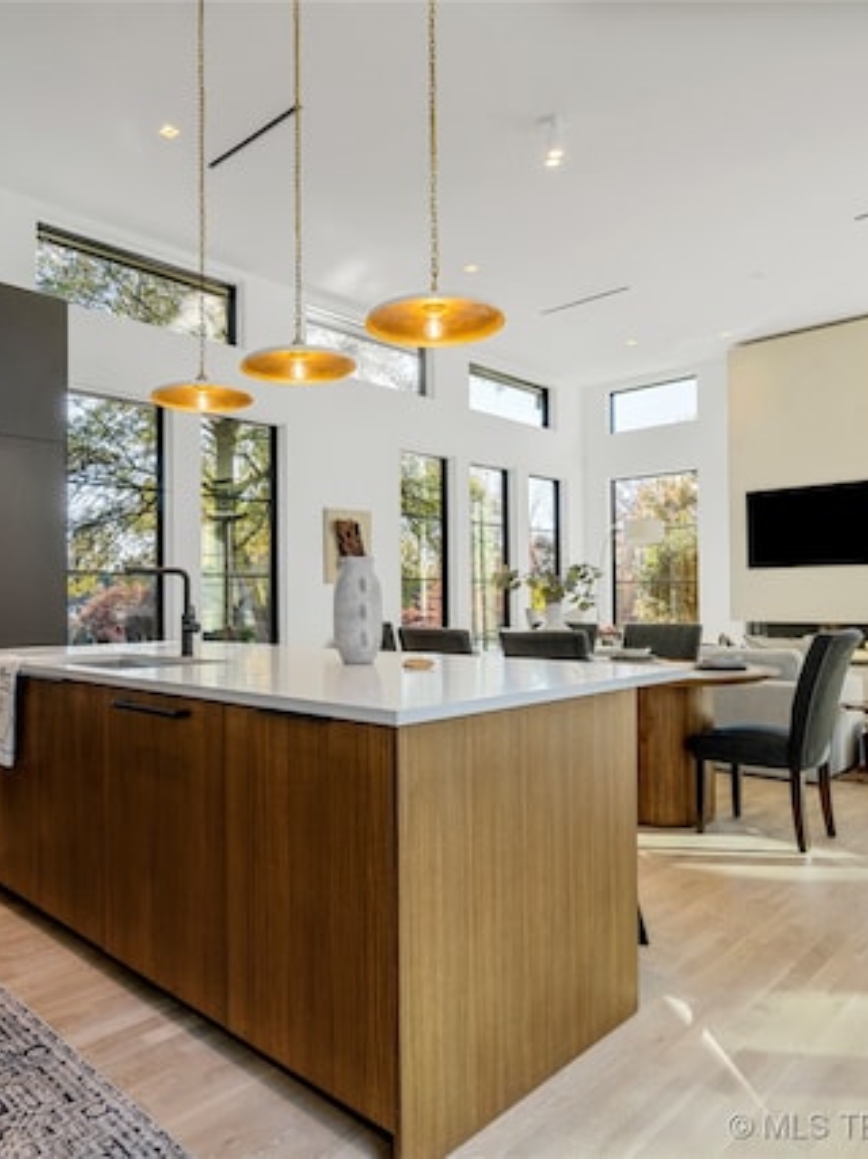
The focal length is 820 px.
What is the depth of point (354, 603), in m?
2.260
